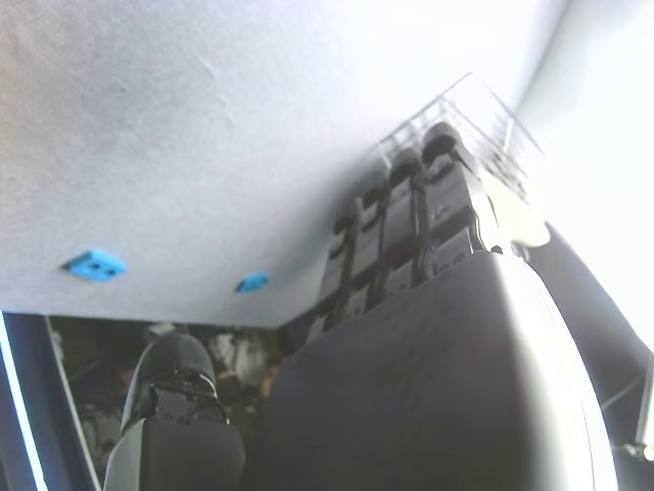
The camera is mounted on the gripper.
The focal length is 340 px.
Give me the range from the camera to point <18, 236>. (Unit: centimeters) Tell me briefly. The distance between the lens and point <18, 236> is 23.4cm.
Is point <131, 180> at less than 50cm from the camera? yes
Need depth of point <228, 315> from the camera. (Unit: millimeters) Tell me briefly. The z-distance from the camera to point <228, 315> is 633mm.
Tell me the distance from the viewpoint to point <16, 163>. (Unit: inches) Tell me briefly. Measured from the camera, point <16, 163> is 7.5in away.
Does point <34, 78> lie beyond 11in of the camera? no
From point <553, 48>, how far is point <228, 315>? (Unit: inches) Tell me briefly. The actual distance between point <553, 48> and point <228, 315> is close to 24.9in.
